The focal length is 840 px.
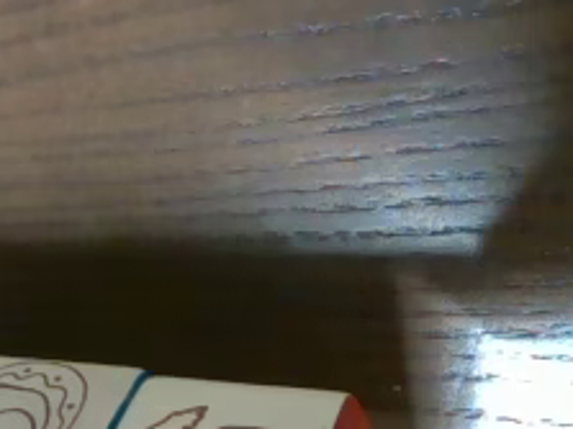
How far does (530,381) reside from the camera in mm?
112

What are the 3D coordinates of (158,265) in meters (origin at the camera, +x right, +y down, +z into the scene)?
(-0.020, 0.008, 0.135)

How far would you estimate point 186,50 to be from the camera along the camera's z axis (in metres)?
0.121

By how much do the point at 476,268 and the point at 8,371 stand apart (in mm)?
69

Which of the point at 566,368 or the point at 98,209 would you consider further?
the point at 98,209

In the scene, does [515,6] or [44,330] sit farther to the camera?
[44,330]

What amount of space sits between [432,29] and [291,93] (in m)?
0.022

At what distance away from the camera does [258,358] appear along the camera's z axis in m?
0.131

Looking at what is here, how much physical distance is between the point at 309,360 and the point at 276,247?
18 mm

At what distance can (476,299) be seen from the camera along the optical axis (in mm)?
112

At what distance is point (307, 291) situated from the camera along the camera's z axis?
12.4 cm

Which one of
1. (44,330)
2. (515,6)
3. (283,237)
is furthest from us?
(44,330)

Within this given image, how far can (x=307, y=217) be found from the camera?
0.120 meters

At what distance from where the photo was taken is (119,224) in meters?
0.136

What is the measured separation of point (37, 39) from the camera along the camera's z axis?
133 millimetres

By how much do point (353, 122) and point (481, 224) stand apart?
2.2 cm

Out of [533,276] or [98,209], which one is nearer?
[533,276]

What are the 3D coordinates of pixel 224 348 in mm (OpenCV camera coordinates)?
(-9, 21, 134)

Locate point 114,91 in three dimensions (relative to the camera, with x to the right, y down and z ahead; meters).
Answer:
(-0.026, -0.019, 0.129)

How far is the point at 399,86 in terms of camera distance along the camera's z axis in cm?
10.8

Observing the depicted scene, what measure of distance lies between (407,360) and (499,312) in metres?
0.016

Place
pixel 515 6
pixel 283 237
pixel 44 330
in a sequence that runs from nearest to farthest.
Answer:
1. pixel 515 6
2. pixel 283 237
3. pixel 44 330
